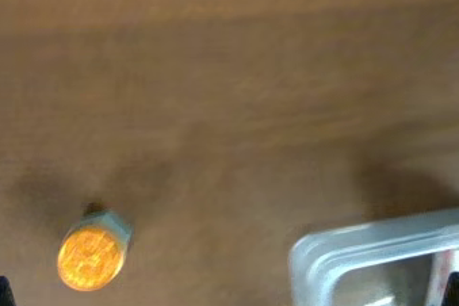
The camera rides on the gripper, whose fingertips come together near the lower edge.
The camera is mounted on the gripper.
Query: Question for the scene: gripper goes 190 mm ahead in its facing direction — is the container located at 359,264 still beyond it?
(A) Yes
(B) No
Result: (B)
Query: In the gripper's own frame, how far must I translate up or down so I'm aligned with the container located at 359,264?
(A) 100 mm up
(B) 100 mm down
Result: (B)
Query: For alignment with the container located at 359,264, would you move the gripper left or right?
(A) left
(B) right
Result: (B)
